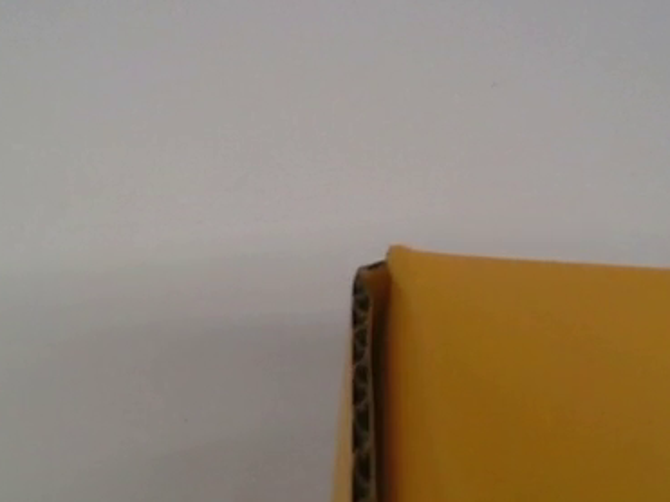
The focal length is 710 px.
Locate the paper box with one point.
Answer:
(616,410)

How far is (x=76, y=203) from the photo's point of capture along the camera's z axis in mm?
217

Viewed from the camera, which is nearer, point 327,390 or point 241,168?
point 327,390

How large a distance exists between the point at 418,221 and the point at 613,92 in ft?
0.362

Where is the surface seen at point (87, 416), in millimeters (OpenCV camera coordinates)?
(-60, 40, 166)

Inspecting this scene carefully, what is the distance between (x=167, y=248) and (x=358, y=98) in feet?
0.327

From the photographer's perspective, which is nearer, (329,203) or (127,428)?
(127,428)

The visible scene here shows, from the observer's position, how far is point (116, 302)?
191 millimetres

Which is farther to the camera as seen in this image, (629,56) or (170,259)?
(629,56)

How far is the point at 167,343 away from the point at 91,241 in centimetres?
4.6

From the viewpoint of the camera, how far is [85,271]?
0.649 ft

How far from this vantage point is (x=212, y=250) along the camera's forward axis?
0.207 metres

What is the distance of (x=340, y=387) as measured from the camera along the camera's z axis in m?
0.177

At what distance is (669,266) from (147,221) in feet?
0.513

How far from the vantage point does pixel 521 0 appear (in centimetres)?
32.5

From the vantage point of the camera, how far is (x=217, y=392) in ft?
0.570

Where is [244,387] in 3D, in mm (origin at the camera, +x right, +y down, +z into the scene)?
(-23, 34, 175)

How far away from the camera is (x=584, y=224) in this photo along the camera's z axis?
0.226 m
